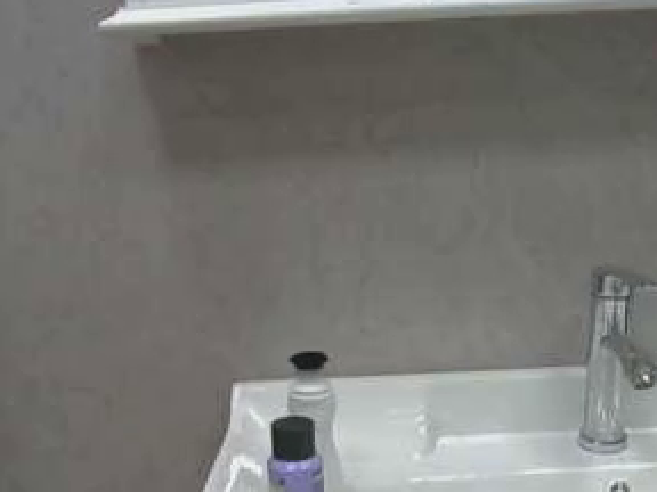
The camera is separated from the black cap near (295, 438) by 66.8cm.
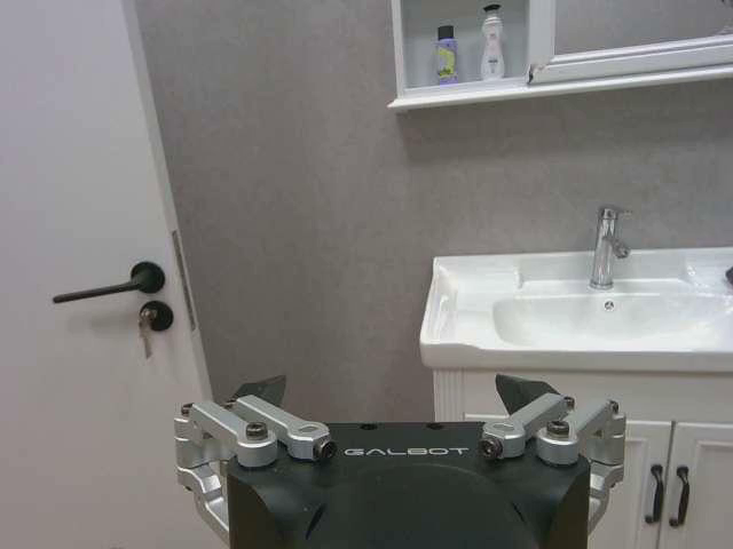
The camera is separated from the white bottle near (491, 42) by 92.9cm.
